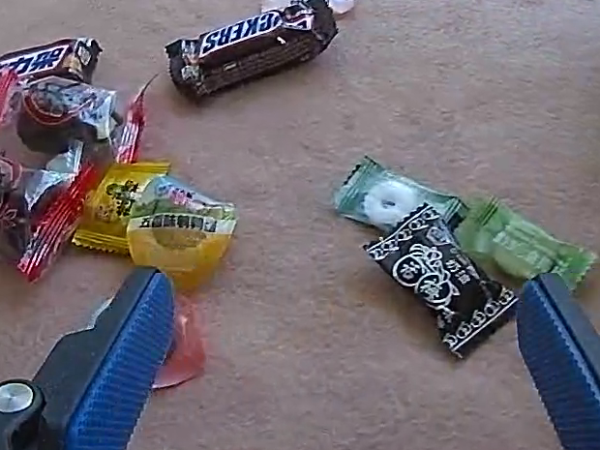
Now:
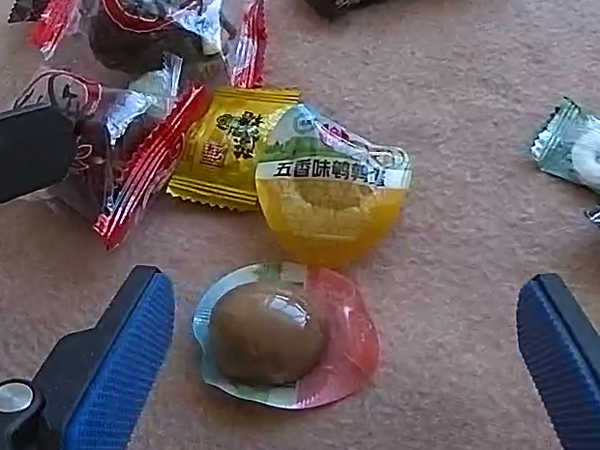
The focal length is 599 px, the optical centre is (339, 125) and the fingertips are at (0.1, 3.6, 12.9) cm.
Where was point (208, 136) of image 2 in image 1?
[99, 200]
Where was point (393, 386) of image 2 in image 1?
[218, 373]
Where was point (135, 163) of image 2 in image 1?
[46, 221]
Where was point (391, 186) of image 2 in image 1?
[220, 232]
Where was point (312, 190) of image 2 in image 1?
[163, 236]
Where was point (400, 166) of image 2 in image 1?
[228, 217]
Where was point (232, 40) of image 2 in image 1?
[119, 126]
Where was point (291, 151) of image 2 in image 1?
[152, 209]
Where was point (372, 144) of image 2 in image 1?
[210, 201]
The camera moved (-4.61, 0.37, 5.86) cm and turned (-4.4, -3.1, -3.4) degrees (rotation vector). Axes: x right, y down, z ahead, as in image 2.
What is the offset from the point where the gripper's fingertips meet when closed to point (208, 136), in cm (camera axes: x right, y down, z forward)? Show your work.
Match in image 1: (99, 200)
Lens distortion: too large to triangulate
Estimated depth ≈ 17.1 cm
Right of the camera = (x − centre x) × depth ÷ focal length = (208 − 339) × 17.1 ÷ 599 = -3.7 cm
Down from the camera = (y − centre y) × depth ÷ focal length = (136 − 125) × 17.1 ÷ 599 = 0.3 cm
From the fingertips = (right, down, depth) − fingertips = (-3.7, 0.3, 17.1) − (0.1, 3.6, 12.9) = (-3.8, -3.3, 4.2) cm
Between the fingers? no
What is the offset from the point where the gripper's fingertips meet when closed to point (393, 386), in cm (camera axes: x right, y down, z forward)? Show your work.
Match in image 1: (218, 373)
Lens distortion: too large to triangulate
Estimated depth ≈ 12.9 cm
Right of the camera ≈ 1.3 cm
Down from the camera ≈ 6.1 cm
From the fingertips = (right, down, depth) − fingertips = (1.3, 6.1, 12.9) − (0.1, 3.6, 12.9) = (1.2, 2.5, 0.0) cm
Between the fingers? no
